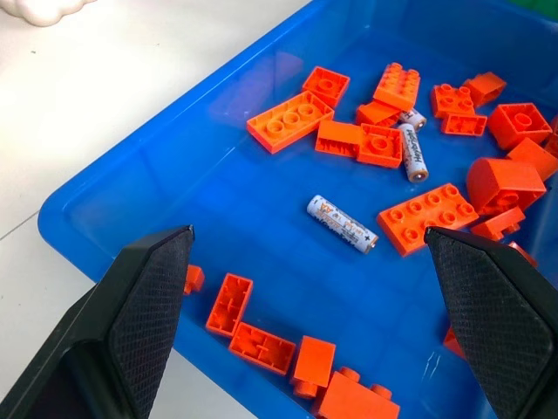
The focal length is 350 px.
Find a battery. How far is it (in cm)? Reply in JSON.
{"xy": [320, 209], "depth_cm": 21.9}
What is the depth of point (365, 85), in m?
0.301
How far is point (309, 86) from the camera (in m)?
0.279
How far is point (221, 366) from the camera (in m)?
0.125
